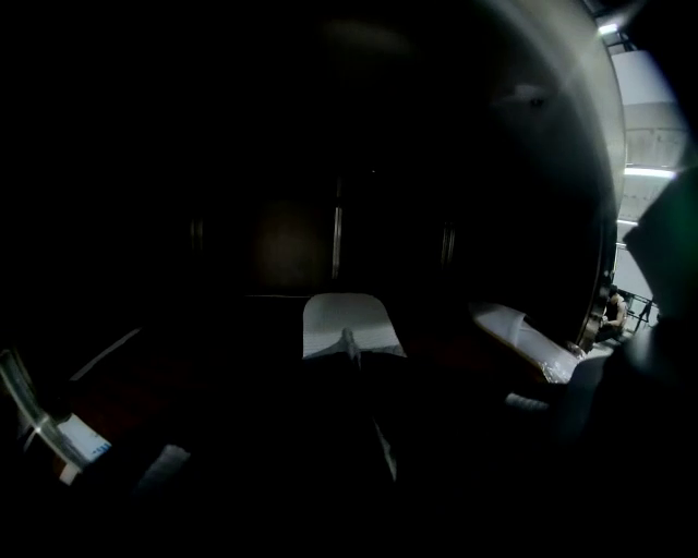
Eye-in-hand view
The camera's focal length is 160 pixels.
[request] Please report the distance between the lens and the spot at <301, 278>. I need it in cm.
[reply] Roughly 40.9cm.
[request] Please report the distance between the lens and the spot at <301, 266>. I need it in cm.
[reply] Roughly 40.3cm.
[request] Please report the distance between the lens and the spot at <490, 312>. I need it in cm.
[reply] Roughly 24.7cm.
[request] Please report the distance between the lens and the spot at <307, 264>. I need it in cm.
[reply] Roughly 40.5cm.
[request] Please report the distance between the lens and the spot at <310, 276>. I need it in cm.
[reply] Roughly 41.3cm.
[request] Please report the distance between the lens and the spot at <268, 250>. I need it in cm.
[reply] Roughly 37.9cm.
